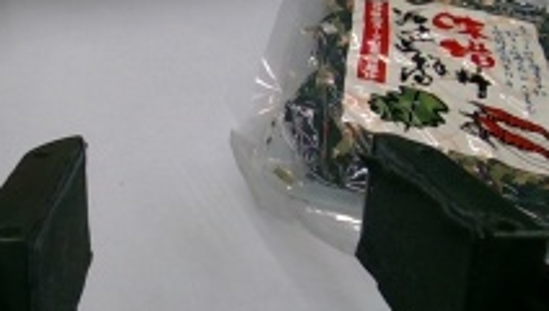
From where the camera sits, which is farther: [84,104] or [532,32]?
[532,32]

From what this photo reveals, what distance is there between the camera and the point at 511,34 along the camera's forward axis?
12.89 inches

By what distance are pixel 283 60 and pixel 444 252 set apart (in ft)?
0.721

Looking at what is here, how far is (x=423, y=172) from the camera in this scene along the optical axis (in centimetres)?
9.0

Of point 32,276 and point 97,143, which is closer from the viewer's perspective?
point 32,276

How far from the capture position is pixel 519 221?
0.256 ft

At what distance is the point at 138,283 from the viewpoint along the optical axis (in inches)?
7.97

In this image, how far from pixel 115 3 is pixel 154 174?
0.441ft

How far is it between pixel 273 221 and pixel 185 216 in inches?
1.41

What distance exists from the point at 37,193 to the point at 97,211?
0.150 meters

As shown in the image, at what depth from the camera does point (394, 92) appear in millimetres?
274

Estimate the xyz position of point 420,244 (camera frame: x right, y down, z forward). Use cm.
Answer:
(2.0, 1.3, 8.6)

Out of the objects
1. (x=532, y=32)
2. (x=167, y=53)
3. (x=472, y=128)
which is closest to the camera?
(x=472, y=128)

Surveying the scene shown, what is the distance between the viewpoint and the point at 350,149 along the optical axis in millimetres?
245

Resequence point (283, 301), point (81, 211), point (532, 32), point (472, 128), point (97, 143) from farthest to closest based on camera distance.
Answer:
point (532, 32), point (472, 128), point (97, 143), point (283, 301), point (81, 211)

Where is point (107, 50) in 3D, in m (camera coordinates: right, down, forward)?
(-0.089, -0.056, 0.290)

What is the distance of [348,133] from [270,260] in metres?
0.066

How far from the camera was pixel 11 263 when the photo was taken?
0.065 m

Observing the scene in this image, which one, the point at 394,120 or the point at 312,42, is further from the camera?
the point at 312,42

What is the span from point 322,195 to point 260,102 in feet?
0.231

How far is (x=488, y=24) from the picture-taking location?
1.086ft

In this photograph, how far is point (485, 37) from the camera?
32.0 cm

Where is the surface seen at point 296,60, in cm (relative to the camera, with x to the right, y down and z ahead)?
(1.0, -4.7, 28.5)
